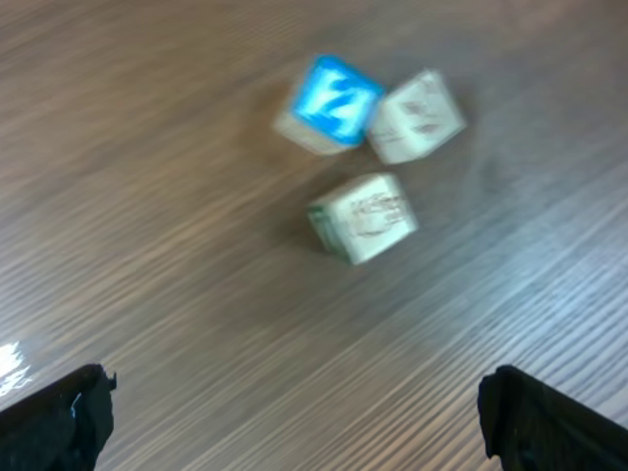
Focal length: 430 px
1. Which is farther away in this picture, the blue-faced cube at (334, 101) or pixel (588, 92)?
pixel (588, 92)
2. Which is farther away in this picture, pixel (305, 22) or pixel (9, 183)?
pixel (305, 22)
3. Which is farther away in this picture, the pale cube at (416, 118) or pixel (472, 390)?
pixel (472, 390)
